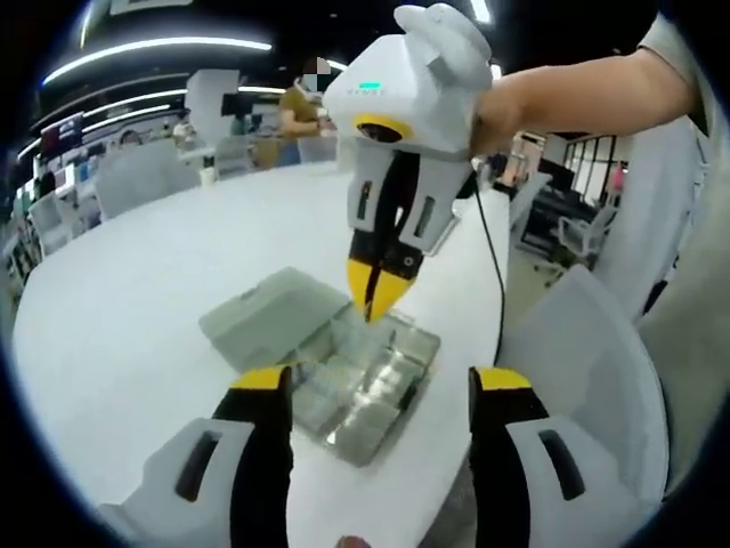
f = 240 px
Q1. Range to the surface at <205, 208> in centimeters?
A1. approximately 62.7 centimeters

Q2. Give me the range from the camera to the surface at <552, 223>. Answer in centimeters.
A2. approximately 238.8 centimeters

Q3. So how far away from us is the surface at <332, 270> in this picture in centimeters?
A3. approximately 42.8 centimeters

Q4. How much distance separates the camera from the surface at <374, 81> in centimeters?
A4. approximately 8.0 centimeters

